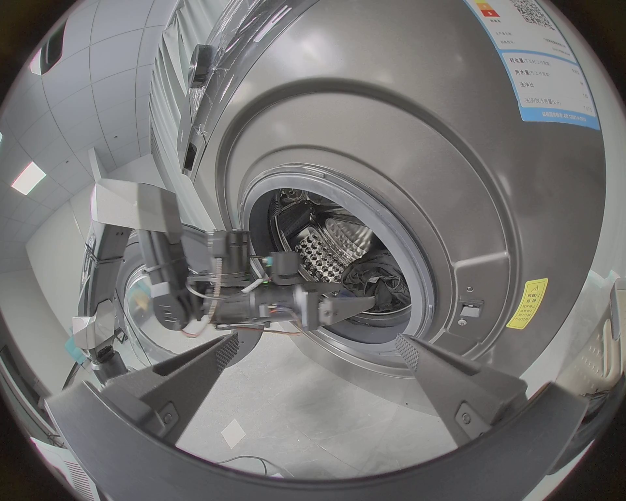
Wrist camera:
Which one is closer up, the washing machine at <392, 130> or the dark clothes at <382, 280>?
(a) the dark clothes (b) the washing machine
b
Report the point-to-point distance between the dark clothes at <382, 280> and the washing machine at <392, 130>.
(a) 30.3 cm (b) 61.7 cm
a
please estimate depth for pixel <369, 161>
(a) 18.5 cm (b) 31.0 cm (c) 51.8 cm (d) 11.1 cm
d
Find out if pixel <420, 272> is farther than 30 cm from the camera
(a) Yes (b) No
b
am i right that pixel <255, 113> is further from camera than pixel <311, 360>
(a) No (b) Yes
a
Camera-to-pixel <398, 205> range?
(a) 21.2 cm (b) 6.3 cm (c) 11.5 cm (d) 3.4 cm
c
